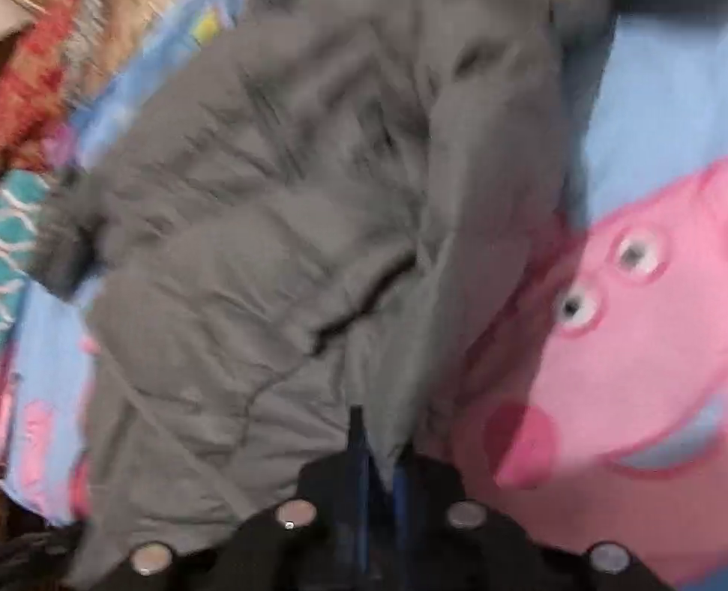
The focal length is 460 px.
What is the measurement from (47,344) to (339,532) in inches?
24.52

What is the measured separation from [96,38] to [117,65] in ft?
0.570

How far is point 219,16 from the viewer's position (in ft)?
1.770

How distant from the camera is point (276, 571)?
6.3 cm

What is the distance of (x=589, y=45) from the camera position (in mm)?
206

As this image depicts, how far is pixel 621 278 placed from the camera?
15.6 cm

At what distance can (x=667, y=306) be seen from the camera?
0.462ft

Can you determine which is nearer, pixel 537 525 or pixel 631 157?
pixel 537 525

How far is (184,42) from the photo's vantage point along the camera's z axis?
0.583 metres

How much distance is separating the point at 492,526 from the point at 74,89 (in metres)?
1.020

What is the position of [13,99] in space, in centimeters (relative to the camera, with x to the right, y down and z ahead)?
(-79.8, -45.6, 75.8)

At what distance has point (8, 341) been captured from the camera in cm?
66.0

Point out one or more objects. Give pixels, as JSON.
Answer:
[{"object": "jacket", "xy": [310, 202]}]

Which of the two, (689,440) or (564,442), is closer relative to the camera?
(689,440)

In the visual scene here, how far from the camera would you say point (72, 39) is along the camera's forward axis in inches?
28.76

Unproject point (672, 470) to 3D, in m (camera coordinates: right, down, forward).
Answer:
(0.101, 0.057, 0.119)

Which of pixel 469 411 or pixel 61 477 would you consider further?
pixel 61 477

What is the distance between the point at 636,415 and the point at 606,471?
0.022 metres
